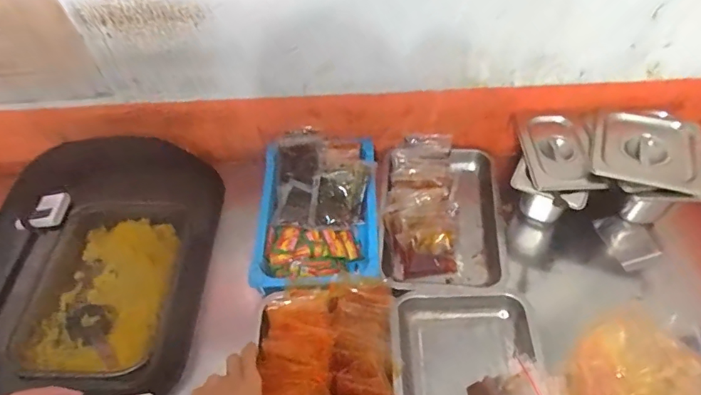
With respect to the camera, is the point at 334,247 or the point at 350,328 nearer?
the point at 350,328

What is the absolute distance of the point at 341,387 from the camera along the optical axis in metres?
0.609

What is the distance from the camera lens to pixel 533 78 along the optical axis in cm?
78.7

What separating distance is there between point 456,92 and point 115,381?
0.691 meters

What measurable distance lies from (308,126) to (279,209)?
0.164 meters

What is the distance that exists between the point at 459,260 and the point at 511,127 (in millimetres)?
276

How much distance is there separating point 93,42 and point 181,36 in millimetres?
153

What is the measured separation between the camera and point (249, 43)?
0.760 metres

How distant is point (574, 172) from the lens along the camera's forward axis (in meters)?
0.759

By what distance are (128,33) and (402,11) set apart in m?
0.434

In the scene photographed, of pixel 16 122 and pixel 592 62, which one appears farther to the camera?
pixel 16 122

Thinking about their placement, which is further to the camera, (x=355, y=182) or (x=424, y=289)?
(x=355, y=182)

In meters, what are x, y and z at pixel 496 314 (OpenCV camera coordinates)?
(0.217, 0.174, 0.703)

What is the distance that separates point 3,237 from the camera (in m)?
0.662

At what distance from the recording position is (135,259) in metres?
0.798

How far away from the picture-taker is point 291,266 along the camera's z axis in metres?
0.740

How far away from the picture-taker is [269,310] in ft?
2.214

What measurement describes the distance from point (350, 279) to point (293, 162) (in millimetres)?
263

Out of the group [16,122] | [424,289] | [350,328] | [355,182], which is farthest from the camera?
[16,122]

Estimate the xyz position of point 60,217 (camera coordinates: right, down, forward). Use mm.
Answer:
(-402, 27, 656)

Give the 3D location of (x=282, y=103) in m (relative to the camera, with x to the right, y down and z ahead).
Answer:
(-0.121, -0.167, 0.844)

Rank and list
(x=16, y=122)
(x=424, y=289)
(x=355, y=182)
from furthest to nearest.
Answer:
(x=16, y=122)
(x=355, y=182)
(x=424, y=289)

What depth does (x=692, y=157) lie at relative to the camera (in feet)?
2.435
